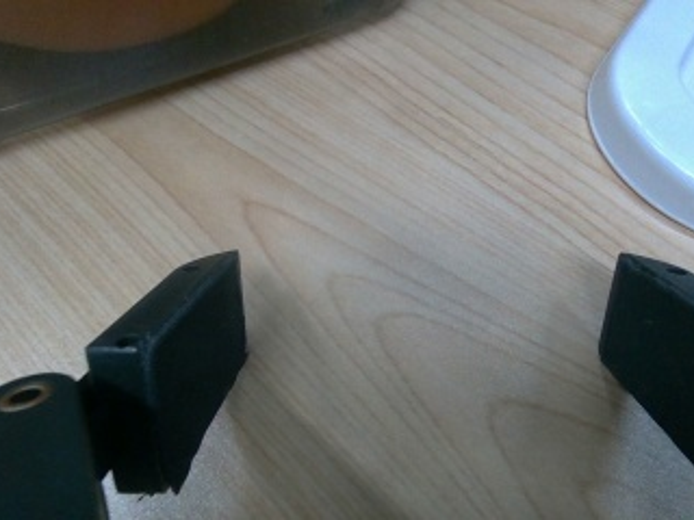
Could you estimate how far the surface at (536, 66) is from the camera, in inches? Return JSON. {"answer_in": 5.5}
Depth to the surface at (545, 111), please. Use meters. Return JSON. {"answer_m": 0.131}
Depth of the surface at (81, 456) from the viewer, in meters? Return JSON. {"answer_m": 0.050}
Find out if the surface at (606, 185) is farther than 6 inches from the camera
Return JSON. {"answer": false}
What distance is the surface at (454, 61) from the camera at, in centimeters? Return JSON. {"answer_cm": 14.3}
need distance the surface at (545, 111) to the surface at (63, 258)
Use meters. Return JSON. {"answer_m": 0.133}
